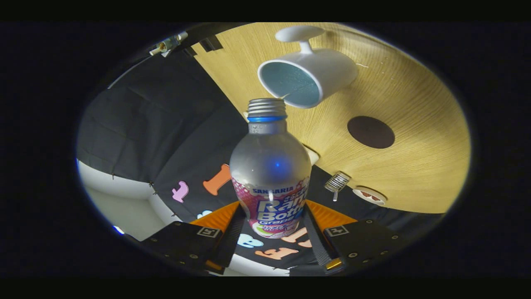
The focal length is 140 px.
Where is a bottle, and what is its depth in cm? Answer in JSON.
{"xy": [270, 163], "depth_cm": 8.5}
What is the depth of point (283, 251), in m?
0.631
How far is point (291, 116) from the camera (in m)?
0.292
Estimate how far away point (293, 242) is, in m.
0.631
